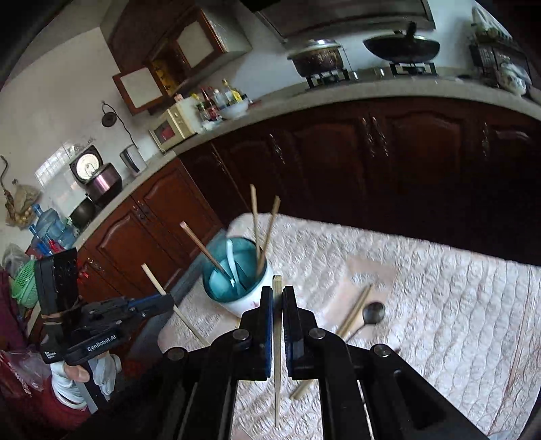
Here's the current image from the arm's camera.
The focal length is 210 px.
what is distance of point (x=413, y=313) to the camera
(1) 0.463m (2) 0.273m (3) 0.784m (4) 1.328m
2
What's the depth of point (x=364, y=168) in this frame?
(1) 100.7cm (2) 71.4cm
2
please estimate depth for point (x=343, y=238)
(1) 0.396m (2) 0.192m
1
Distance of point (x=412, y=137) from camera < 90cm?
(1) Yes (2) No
1
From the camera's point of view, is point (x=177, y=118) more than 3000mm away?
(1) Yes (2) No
2
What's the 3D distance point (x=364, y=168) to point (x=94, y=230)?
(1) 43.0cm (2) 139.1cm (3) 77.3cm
2
